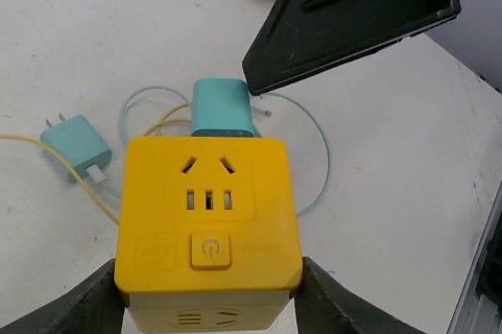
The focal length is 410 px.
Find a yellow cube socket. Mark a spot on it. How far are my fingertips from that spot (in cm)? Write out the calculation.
Where the fingertips would meet: pixel (213, 263), depth ≈ 14.8 cm
Yellow cube socket: pixel (210, 253), depth ≈ 12.5 cm
Ahead = object depth − fingertip depth = 12.5 − 14.8 = -2.3 cm
Right of the fingertips ≈ 0.0 cm
Down from the fingertips ≈ -0.7 cm
Total distance = √(ahead² + right² + down²) = √((-2.3)² + 0.0² + (-0.7)²) = 2.4 cm
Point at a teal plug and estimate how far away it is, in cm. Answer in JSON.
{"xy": [73, 138], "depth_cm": 33.4}
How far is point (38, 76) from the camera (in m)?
0.38
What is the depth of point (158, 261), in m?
0.12
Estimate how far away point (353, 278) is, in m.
0.39
